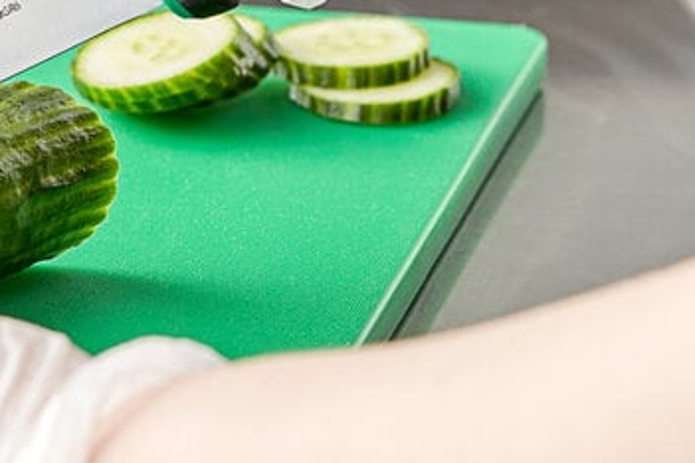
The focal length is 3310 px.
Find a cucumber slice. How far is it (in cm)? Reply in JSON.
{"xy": [171, 62], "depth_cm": 87.3}
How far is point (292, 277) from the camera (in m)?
0.780
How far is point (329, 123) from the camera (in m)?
0.874
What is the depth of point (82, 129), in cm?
78.3
